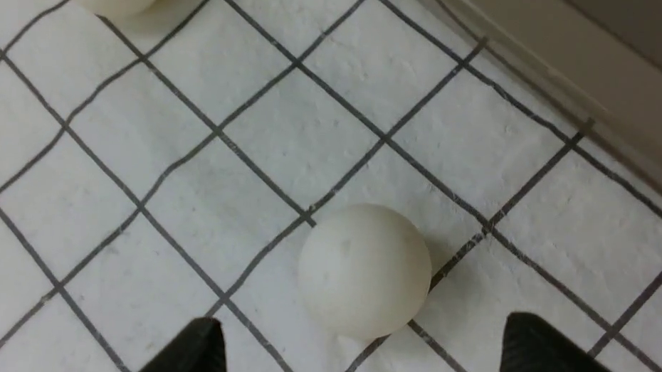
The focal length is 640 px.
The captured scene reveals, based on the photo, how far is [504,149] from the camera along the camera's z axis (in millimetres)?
218

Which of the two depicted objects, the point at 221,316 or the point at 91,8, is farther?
the point at 91,8

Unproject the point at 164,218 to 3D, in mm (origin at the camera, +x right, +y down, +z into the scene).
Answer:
(-59, 12, 230)

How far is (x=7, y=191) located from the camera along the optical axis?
9.67 inches

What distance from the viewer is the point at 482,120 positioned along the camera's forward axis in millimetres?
223

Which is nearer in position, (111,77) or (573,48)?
(573,48)

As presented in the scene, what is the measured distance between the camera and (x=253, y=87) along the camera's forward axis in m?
0.243

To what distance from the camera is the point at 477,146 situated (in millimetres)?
220

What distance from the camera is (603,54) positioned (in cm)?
13.0

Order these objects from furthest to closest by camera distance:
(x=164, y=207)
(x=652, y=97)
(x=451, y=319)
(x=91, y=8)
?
(x=91, y=8) > (x=164, y=207) > (x=451, y=319) > (x=652, y=97)

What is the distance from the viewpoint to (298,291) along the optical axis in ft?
0.699

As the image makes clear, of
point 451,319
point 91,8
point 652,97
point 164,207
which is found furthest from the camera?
point 91,8

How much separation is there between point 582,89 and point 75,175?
0.186 meters

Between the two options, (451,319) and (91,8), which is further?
(91,8)

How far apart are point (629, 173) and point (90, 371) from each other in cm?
18.9

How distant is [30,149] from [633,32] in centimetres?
22.5

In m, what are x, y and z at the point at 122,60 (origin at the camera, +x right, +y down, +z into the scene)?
(-0.082, -0.050, 0.257)

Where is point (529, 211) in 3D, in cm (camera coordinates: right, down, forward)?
(6.5, 0.8, 21.0)

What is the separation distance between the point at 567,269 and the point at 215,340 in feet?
0.434

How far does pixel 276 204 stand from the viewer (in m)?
0.225

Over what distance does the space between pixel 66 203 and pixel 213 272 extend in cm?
6.5

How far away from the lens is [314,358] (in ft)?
0.671

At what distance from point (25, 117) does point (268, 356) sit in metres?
0.137
